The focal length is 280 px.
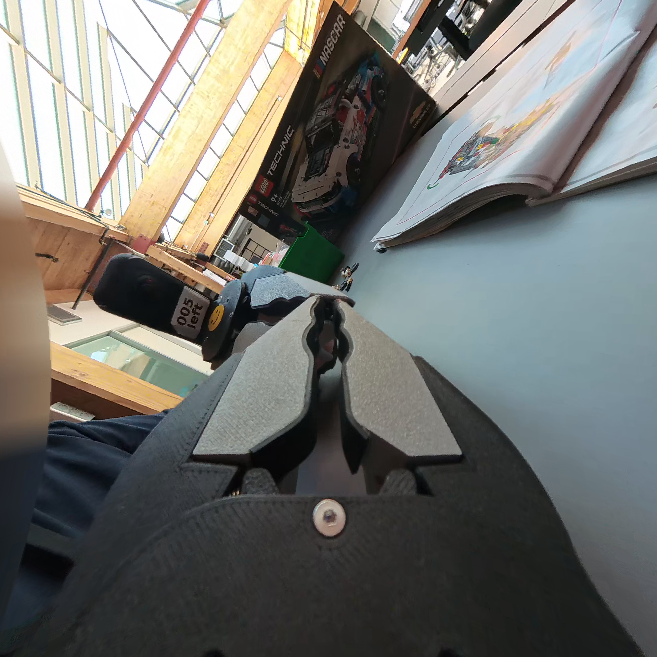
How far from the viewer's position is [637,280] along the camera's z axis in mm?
107

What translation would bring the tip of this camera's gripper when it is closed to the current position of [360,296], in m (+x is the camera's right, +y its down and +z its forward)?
(0.044, -0.030, 0.225)

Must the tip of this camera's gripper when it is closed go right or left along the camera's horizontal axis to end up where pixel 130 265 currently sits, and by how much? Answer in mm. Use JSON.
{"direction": "left", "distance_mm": 141}

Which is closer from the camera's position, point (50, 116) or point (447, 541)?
point (447, 541)

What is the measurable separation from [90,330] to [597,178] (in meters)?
5.007

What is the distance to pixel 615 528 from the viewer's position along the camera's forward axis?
8.0 cm

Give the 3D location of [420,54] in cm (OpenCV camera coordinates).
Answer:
(161.9, -485.0, 487.5)

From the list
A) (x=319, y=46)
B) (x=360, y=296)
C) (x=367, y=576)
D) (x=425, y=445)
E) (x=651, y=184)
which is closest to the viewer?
(x=367, y=576)

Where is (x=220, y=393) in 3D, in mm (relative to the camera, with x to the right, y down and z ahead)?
(-31, 19, 80)

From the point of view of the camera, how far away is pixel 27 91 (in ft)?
12.028

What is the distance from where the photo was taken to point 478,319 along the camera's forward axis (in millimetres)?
168

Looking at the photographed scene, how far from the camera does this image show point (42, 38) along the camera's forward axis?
3.760 meters

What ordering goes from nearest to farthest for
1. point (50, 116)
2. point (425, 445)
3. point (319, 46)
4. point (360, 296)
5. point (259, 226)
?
point (425, 445) < point (360, 296) < point (319, 46) < point (259, 226) < point (50, 116)

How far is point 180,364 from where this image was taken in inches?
181.80

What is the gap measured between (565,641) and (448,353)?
148 millimetres

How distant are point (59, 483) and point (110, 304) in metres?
0.223

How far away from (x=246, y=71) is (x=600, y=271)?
20.646 ft

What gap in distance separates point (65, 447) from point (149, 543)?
0.385m

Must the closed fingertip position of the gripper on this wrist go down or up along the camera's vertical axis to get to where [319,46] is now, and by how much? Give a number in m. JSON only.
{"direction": "up", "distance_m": 0.536}

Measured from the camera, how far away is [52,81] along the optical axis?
393.2 cm

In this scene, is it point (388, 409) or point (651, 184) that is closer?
point (388, 409)

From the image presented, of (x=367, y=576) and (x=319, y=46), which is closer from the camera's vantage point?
(x=367, y=576)

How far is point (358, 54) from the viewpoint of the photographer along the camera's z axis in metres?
0.539

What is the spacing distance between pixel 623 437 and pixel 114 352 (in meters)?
4.987

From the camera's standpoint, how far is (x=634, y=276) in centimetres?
10.9

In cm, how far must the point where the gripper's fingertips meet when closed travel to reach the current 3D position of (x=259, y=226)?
68.6

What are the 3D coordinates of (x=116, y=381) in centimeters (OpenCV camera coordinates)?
(-69.9, 17.6, 91.0)
